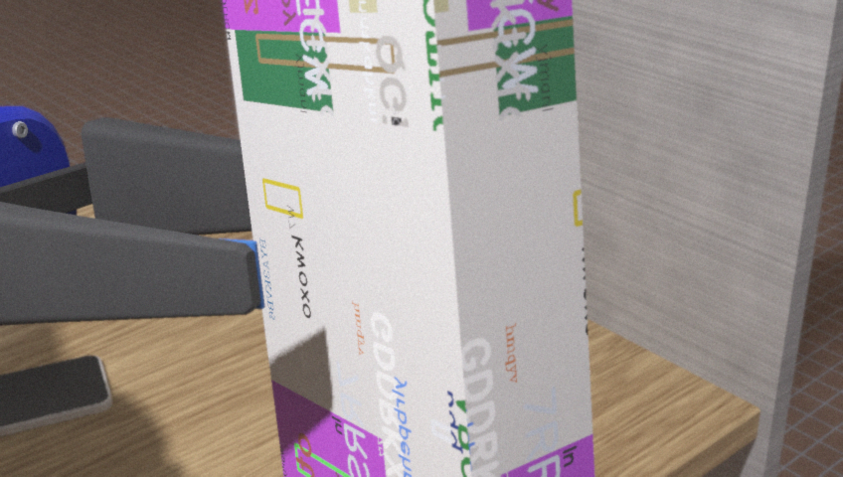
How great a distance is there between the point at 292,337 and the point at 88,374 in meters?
0.60

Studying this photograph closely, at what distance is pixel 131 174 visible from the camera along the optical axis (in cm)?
34.7

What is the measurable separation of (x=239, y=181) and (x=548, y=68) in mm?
131

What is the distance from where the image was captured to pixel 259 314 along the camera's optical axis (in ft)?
3.04

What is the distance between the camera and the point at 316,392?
279 mm

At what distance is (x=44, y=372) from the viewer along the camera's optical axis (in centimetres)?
84.3

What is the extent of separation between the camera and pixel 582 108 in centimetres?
83.7

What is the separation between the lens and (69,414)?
0.80 metres

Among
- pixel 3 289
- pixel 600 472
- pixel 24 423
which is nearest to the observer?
pixel 3 289

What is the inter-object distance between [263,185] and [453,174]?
77 mm

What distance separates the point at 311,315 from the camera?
27.2 cm

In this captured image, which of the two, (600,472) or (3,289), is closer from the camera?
(3,289)

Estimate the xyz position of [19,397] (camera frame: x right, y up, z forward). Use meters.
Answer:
(-0.294, -0.116, 0.815)

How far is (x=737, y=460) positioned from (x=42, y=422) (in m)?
0.51

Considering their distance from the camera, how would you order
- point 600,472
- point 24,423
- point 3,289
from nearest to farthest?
point 3,289 < point 600,472 < point 24,423

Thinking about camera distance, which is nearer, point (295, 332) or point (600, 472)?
point (295, 332)

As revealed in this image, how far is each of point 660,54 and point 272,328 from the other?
1.755ft

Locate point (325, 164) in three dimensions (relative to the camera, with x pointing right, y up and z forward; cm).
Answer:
(-2.2, 1.7, 25.1)

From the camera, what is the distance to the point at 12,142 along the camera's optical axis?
0.34 m

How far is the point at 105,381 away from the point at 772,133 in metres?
0.51

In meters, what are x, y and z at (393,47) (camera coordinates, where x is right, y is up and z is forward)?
(-0.006, 0.038, 0.219)

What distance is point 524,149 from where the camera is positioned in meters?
0.23
